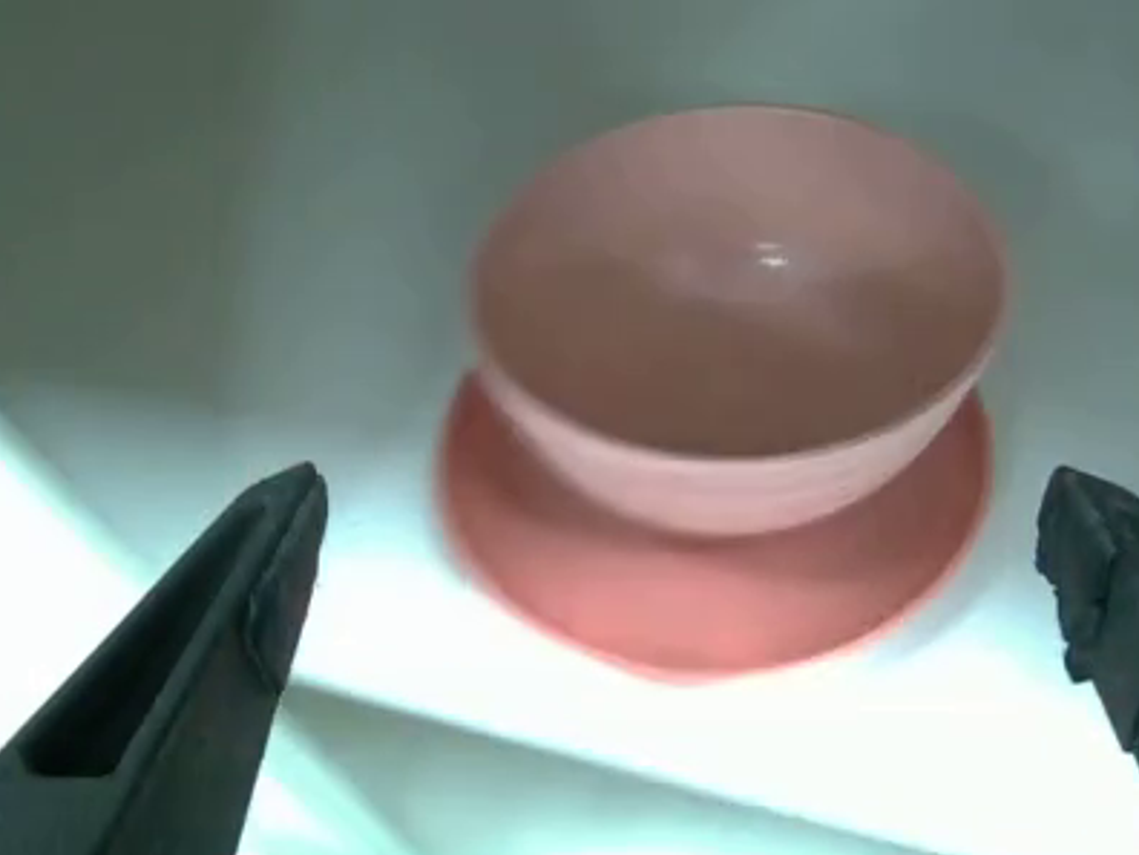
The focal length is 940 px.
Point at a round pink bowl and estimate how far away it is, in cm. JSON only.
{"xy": [737, 269], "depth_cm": 29.3}
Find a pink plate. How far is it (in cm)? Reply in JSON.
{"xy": [694, 608], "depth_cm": 25.2}
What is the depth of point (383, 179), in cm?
38.5
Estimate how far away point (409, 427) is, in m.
0.313
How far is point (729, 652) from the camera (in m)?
0.246
